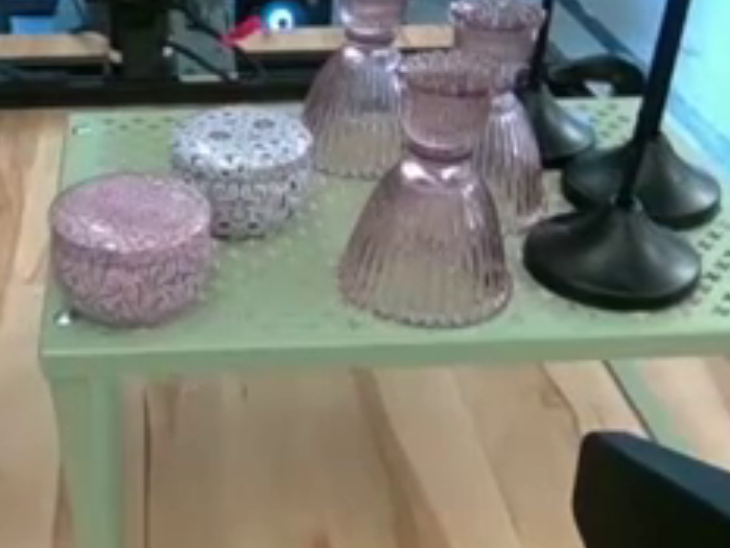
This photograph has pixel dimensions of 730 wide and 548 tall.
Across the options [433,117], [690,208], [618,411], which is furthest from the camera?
[618,411]

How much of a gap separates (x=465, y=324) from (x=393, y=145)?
0.433ft

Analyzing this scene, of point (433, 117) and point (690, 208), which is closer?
point (433, 117)

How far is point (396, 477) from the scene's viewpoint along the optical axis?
0.527 metres

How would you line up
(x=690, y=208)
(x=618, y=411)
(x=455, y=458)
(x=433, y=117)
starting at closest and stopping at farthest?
(x=433, y=117) < (x=690, y=208) < (x=455, y=458) < (x=618, y=411)

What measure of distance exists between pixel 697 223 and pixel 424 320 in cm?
14.8

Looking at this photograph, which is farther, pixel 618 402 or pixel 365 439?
pixel 618 402

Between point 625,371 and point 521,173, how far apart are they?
0.659 feet

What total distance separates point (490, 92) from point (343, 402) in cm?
22.7

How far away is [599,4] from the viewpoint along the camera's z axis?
3.625 metres

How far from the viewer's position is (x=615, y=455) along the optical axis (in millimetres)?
106

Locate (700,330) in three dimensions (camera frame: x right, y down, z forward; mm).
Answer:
(124, 22, 416)

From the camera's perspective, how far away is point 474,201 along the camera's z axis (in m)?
0.404

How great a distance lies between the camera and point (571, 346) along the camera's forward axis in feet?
1.338

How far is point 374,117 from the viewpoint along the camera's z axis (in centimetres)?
50.2

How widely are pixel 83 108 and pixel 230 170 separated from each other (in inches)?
19.95

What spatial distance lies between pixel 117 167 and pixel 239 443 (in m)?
0.159

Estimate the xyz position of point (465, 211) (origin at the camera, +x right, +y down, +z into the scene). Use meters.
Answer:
(0.036, -0.023, 0.402)

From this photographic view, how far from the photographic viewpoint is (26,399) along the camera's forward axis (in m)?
0.544

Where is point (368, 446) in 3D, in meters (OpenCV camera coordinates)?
(0.000, 0.092, 0.545)

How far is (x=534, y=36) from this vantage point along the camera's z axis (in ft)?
1.466

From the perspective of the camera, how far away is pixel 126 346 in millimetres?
372
